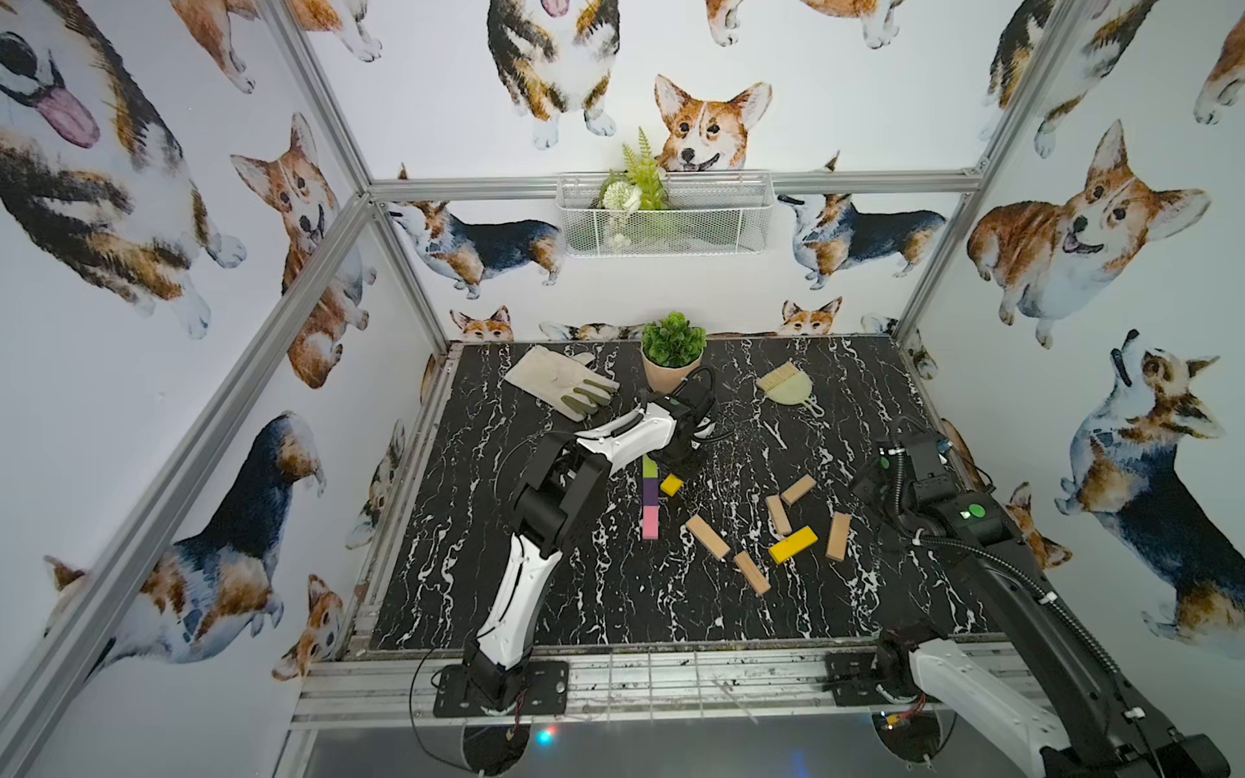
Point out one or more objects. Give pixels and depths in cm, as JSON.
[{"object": "pink block", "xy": [650, 515], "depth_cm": 93.3}, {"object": "wooden block", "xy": [838, 536], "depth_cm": 90.3}, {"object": "green dustpan brush", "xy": [790, 385], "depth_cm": 114.5}, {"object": "slanted yellow block", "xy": [803, 539], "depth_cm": 89.6}, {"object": "aluminium front rail", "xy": [644, 686], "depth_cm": 76.4}, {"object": "beige work glove", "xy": [563, 382], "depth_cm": 115.5}]
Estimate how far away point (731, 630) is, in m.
0.812
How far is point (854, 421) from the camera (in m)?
1.088
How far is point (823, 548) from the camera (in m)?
0.895
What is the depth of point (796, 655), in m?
0.790
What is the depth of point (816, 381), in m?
1.153
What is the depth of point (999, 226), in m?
0.942
